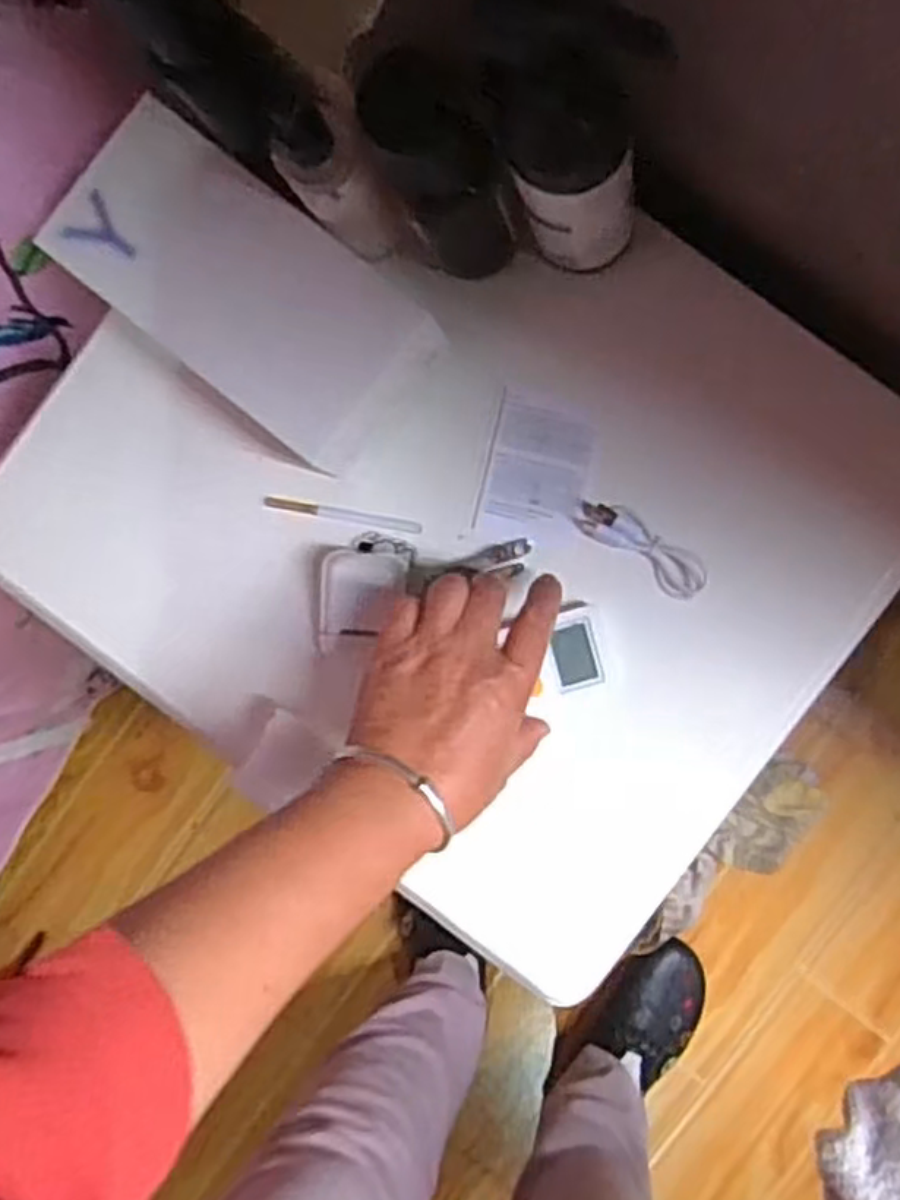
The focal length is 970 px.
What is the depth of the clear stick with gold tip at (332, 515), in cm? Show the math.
Edges: (263, 501), (422, 529)
Real size: about 9.0 cm
Size in the image = sqrt((422 - 263)^2 + (529 - 501)^2) = 161 px
Depth = focal length * real size / size in the image = 970 * 9.0 / 161 = 54.2 cm
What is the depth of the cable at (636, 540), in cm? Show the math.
Edges: (579, 502), (701, 591)
Real size: about 8.0 cm
Size in the image = sqrt((701 - 579)^2 + (591 - 502)^2) = 151 px
Depth = focal length * real size / size in the image = 970 * 8.0 / 151 = 51.4 cm
